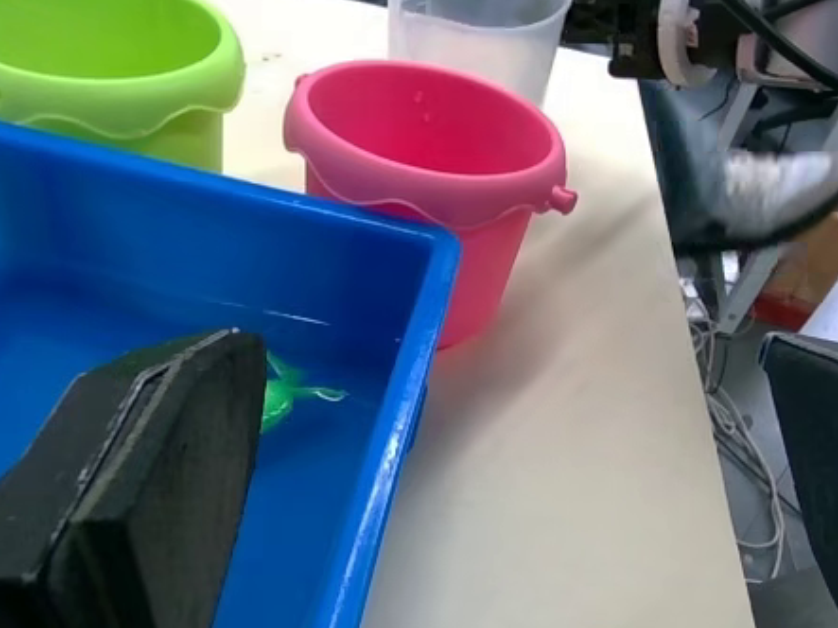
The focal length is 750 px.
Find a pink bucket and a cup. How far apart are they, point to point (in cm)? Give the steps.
Pink bucket: pixel (405, 139), depth ≈ 35.4 cm
Cup: pixel (116, 61), depth ≈ 35.4 cm
Offset across the image ≈ 14.4 cm
Depth offset = 35.4 - 35.4 = 0.0 cm
Straight-line distance = √(offset across the image² + depth offset²) = √(14.4² + 0.0²) = 14.4 cm
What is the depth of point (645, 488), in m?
0.317
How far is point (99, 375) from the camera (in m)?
0.073
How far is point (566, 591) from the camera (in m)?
0.273
